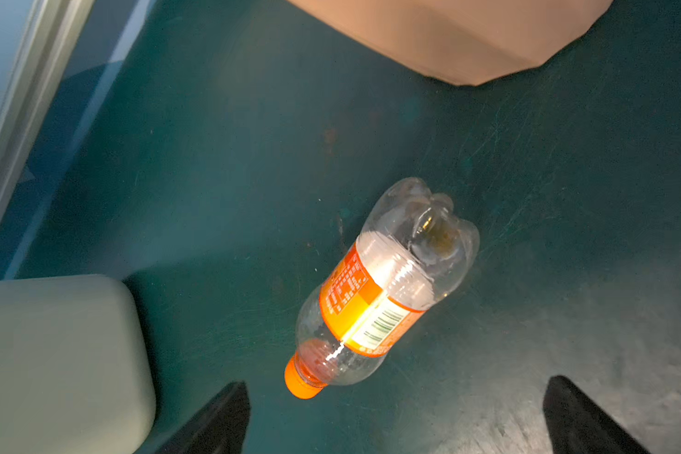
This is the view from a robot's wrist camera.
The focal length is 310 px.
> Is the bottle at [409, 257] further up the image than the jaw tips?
yes
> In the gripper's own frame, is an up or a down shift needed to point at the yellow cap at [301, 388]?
down
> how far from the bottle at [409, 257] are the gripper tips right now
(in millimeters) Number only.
73
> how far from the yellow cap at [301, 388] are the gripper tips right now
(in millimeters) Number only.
134
